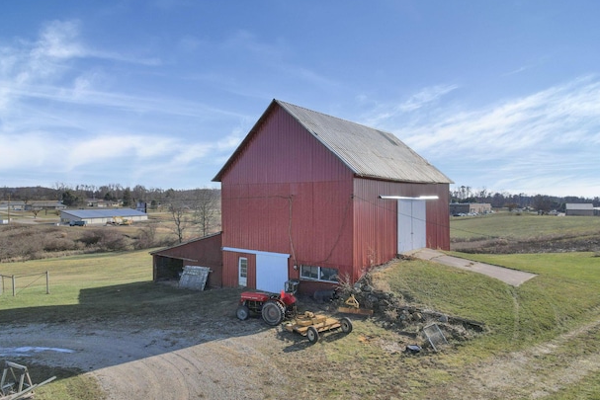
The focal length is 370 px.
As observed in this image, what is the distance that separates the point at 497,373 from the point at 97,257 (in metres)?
53.2

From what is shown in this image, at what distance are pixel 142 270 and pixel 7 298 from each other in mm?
16933

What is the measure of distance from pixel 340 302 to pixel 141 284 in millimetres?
17140

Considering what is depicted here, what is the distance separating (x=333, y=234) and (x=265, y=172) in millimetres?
5729

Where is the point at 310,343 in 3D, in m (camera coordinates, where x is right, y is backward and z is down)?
(0.36, -12.52, 4.82)

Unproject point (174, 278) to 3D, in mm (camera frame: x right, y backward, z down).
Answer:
(-9440, -27939, 5865)

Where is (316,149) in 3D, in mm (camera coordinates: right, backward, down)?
(846, -18814, -2552)

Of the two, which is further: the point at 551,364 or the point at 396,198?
the point at 396,198

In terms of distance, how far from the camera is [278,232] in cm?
2033

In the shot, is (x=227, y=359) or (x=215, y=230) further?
(x=215, y=230)

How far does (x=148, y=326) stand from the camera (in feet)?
50.1

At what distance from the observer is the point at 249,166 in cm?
2198

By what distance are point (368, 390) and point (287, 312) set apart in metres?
5.96

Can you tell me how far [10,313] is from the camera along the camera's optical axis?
704 inches

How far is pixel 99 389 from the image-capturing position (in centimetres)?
998

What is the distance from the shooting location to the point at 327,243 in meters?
18.3

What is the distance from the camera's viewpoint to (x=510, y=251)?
108 ft

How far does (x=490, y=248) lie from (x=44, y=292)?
36534 millimetres

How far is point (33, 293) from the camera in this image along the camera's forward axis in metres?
24.2

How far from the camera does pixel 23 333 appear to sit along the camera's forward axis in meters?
14.8

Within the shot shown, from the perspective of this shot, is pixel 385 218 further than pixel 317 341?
Yes

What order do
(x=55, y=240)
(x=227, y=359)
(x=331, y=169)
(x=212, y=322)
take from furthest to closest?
1. (x=55, y=240)
2. (x=331, y=169)
3. (x=212, y=322)
4. (x=227, y=359)

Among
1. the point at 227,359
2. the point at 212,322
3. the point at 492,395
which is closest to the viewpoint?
the point at 492,395
